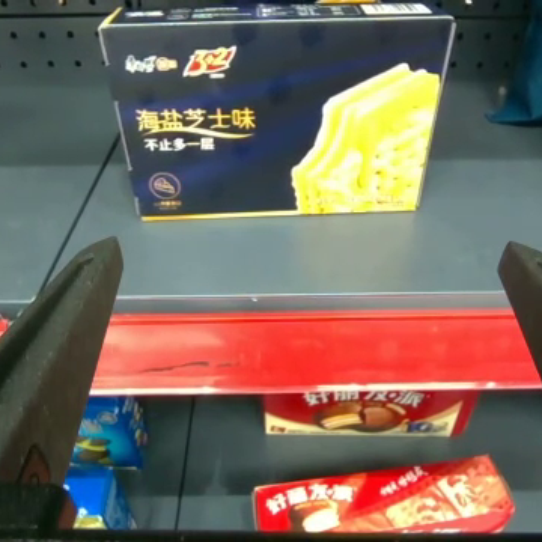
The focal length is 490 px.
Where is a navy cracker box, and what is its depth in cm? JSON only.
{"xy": [274, 112], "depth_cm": 28.3}
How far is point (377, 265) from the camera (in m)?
0.276
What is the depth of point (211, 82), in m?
0.267
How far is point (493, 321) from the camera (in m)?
0.253
